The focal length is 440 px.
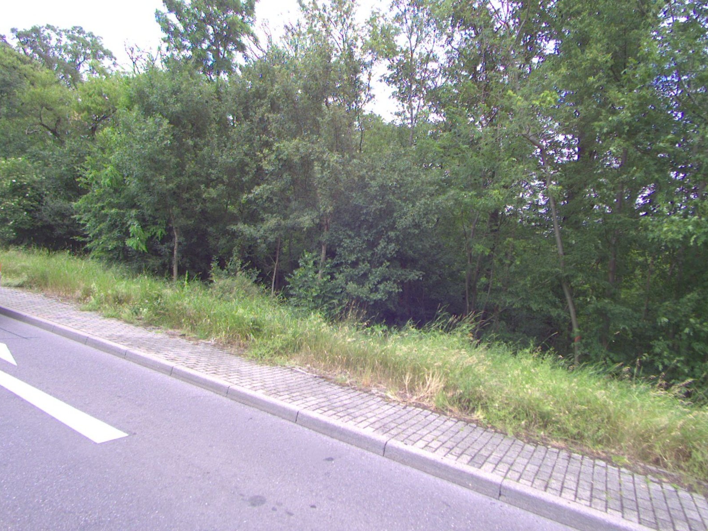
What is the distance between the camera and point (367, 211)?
37.3ft

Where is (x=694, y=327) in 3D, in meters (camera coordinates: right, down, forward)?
(6.99, 1.22, 8.95)

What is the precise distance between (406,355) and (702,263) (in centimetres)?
714

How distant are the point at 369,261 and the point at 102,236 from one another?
1156 centimetres

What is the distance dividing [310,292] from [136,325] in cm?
458

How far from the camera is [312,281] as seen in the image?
466 inches

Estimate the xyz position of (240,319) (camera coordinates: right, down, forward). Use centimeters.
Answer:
(-185, 85, 707)

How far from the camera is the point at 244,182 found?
14553 millimetres

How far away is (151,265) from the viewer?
15091mm

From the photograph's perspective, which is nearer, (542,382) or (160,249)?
(542,382)

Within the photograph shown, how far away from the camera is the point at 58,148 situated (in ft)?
73.6

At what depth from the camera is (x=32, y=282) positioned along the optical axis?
35.4 ft

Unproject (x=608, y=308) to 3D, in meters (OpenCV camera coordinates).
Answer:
(5.85, 0.96, 10.03)

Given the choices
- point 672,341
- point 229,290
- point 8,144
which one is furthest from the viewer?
point 8,144

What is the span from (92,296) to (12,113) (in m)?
19.3

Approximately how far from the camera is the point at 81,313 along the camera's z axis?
846 cm

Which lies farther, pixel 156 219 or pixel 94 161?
pixel 94 161

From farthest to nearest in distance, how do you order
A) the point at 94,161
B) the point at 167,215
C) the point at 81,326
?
the point at 94,161 → the point at 167,215 → the point at 81,326

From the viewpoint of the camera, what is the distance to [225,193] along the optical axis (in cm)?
1421

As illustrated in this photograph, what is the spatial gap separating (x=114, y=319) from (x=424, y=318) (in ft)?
30.3

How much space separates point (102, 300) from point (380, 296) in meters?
6.18

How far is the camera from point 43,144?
24070 millimetres

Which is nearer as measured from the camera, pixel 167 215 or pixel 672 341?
pixel 672 341
